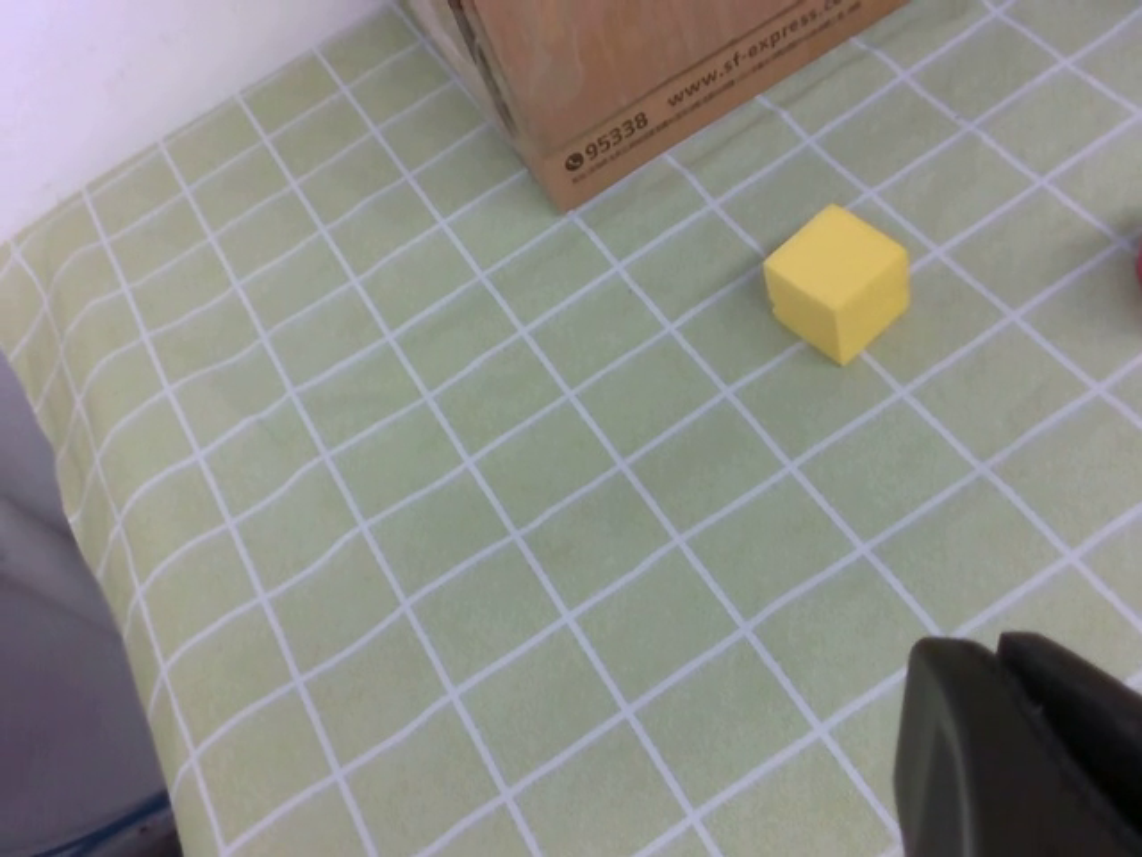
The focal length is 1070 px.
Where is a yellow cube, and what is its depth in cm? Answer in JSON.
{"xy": [839, 275], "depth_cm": 38.0}
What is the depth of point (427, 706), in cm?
38.2
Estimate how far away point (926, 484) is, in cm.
37.2
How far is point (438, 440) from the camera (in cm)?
43.8
